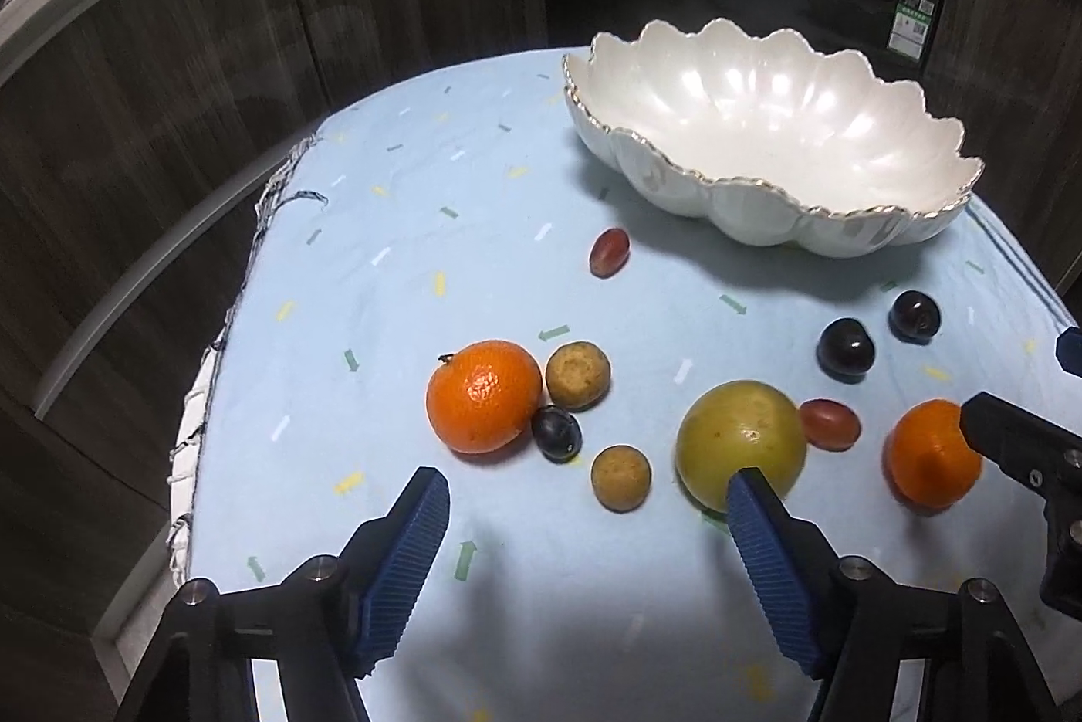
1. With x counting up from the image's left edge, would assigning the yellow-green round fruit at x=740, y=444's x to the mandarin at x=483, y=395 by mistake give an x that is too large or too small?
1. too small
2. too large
2.
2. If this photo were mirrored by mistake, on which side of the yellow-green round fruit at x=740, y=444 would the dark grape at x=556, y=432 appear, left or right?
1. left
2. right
2.
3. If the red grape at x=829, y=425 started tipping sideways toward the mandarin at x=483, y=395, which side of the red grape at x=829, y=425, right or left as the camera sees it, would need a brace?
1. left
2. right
1.
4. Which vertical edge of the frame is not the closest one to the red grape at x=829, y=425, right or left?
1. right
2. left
2.
